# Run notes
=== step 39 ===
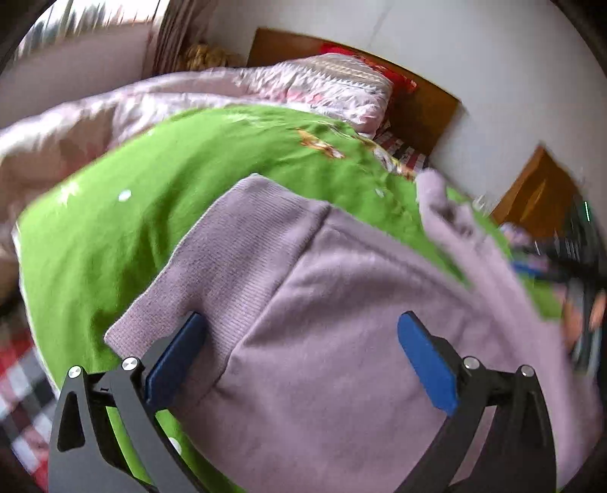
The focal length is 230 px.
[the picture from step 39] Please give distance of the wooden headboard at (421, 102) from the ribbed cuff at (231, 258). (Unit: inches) 58.5 inches
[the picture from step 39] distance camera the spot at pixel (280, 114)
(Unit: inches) 10.3 inches
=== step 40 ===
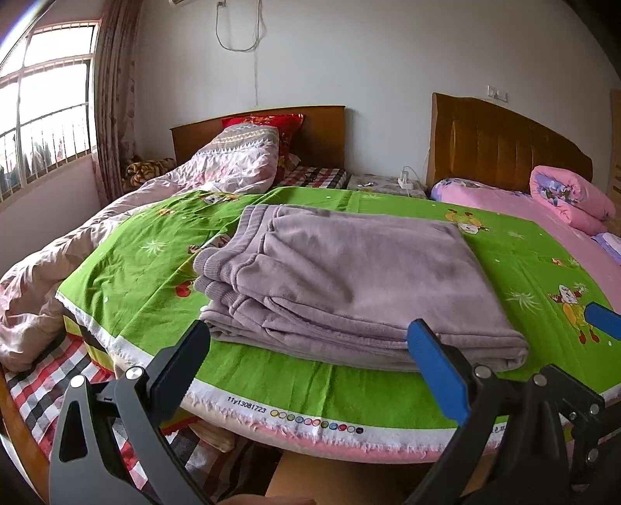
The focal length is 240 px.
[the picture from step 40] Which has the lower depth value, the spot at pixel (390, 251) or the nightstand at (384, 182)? the spot at pixel (390, 251)
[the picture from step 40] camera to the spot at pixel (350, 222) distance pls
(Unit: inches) 12.0 inches
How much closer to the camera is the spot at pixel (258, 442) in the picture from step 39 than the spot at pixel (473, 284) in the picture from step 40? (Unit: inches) 5.3 inches
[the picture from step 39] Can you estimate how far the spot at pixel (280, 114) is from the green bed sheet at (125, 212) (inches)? 8.8 inches
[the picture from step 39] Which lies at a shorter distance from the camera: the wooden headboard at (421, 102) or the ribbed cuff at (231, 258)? the ribbed cuff
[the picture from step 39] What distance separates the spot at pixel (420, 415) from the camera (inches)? 3.6 inches
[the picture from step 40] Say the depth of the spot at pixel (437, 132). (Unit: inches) 49.2 inches
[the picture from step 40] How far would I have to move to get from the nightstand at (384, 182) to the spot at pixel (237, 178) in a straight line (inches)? 35.7 inches
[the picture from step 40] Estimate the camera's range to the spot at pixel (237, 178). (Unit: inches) 42.6 inches
